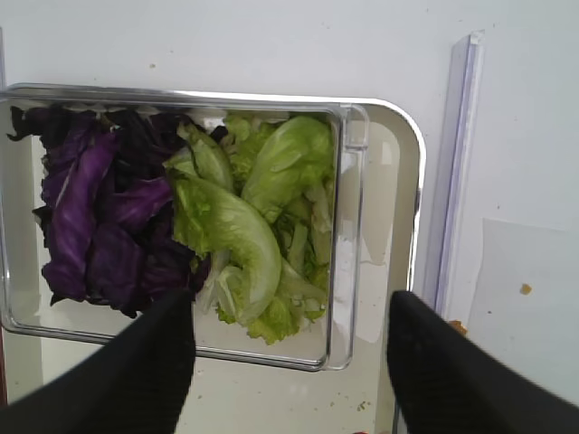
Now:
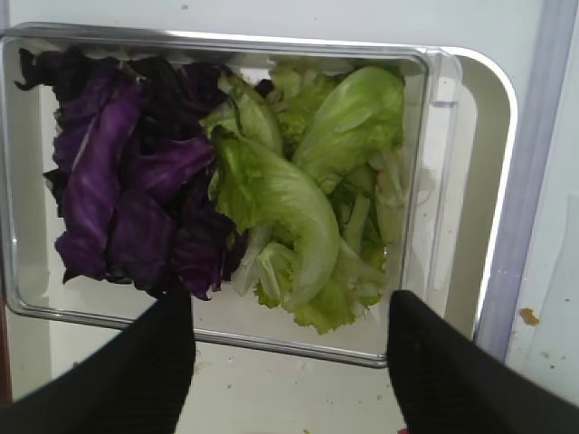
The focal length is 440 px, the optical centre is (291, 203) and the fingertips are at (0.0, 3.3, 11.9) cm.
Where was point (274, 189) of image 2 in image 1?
[224, 219]
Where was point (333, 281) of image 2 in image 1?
[279, 298]
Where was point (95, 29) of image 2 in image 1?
[76, 88]
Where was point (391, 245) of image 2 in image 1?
[327, 266]
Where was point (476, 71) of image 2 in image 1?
[393, 118]
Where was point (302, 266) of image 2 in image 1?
[251, 285]
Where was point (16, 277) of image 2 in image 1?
[9, 299]
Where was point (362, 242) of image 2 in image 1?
[304, 264]
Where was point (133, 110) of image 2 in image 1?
[107, 155]
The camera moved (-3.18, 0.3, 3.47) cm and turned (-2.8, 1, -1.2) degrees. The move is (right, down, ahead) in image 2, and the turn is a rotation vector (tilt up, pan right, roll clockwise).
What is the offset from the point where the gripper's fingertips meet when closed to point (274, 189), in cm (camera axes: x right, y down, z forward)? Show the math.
Match in image 1: (224, 219)
Lens distortion: small
Without the rotation = (224, 219) rotated by (2.8, -1, 1.2) degrees = (216, 196)
Disparity in x = 216 - 274 = -58 px
Pixels from centre = 216 - 291 = -75 px
Depth = (focal length * move right - pixels from centre * move ahead) / disparity = (440 * (-3.18) - (-75) * 3.47) / (-58) = (-1399.2 - (-260.25)) / (-58) = -1138.95 / (-58) = 19.6 cm
Right of the camera = (x - centre x) * depth / focal length = (274 - 291) * 19.6 / 440 = -0.8 cm
Down from the camera = (y - centre y) * depth / focal length = (189 - 203) * 19.6 / 440 = -0.6 cm
Offset = (right, down, depth) - fingertips = (-0.8, -0.6, 19.6) - (0.0, 3.3, 11.9) = (-0.8, -3.9, 7.7) cm
Is that point where the fingertips would close? no
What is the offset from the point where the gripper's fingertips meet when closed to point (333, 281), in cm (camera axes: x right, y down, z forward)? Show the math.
Match in image 1: (279, 298)
Lens distortion: small
Without the rotation = (279, 298) rotated by (2.8, -1, 1.2) degrees = (270, 275)
Disparity in x = 270 - 333 = -63 px
Pixels from centre = 270 - 291 = -21 px
Depth = (focal length * move right - pixels from centre * move ahead) / disparity = (440 * (-3.18) - (-21) * 3.47) / (-63) = (-1399.2 - (-72.87)) / (-63) = -1326.33 / (-63) = 21.1 cm
Right of the camera = (x - centre x) * depth / focal length = (333 - 291) * 21.1 / 440 = 2.0 cm
Down from the camera = (y - centre y) * depth / focal length = (281 - 203) * 21.1 / 440 = 3.7 cm
Offset = (right, down, depth) - fingertips = (2.0, 3.7, 21.1) - (0.0, 3.3, 11.9) = (2.0, 0.4, 9.2) cm
Is that point where the fingertips would close? no
